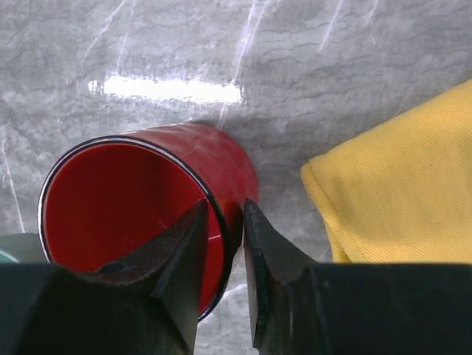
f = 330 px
If you convert top-origin pixel y to y-up coordinates using y' = height - y, which has the smaller y', the teal mug at [12, 248] or the red mug at [122, 187]? The teal mug
With columns numbered from the left edge, is the column shift that would bring the red mug at [122, 187] to the centre negative or positive? Positive
Would a sideways shift to the camera's left take the gripper toward or away from the red mug at [122, 187]? Toward
